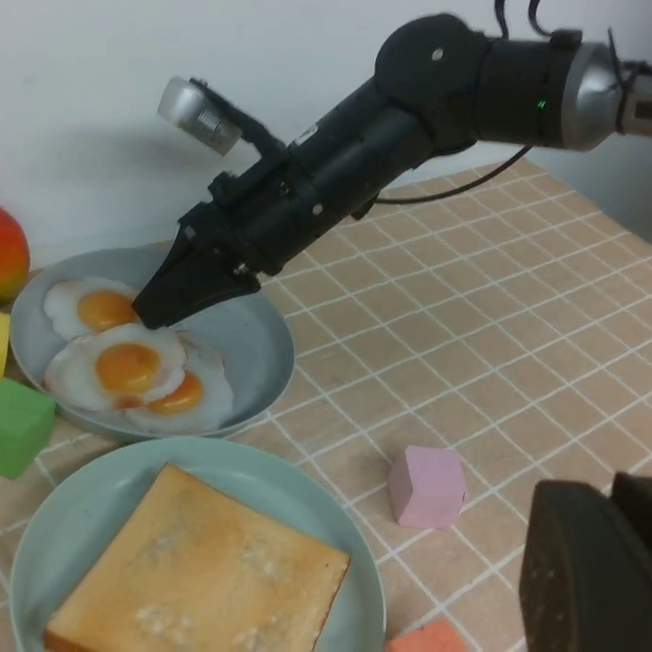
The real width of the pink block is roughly 46mm.
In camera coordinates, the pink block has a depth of 485mm.
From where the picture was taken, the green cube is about 440mm away.
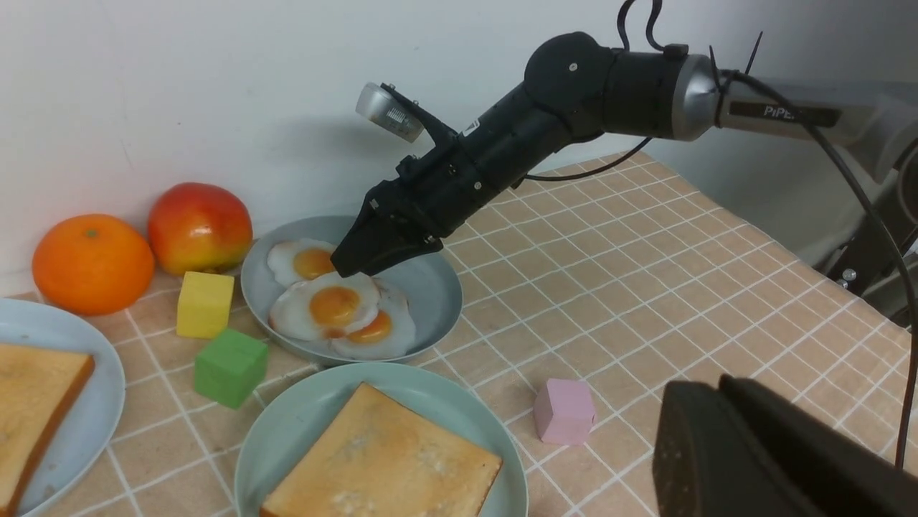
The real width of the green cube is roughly 48mm.
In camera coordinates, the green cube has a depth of 441mm.
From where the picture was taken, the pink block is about 483mm away.
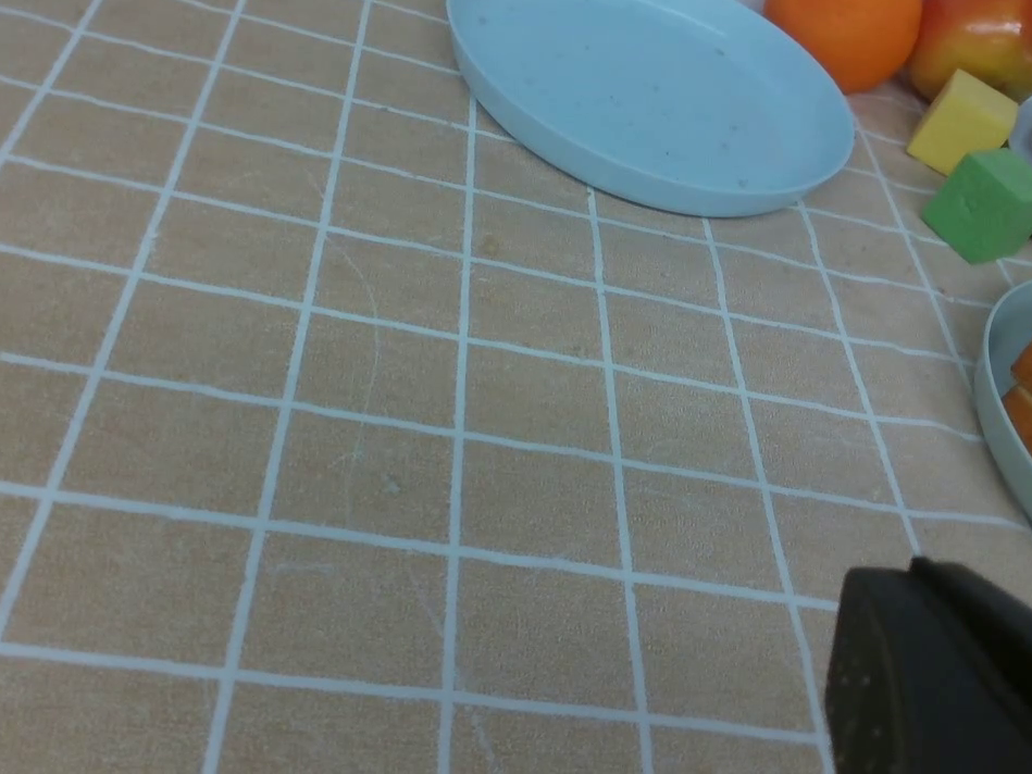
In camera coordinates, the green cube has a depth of 417mm.
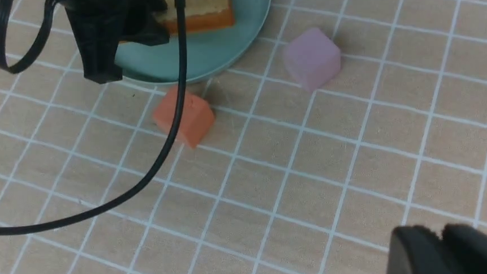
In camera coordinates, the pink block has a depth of 434mm.
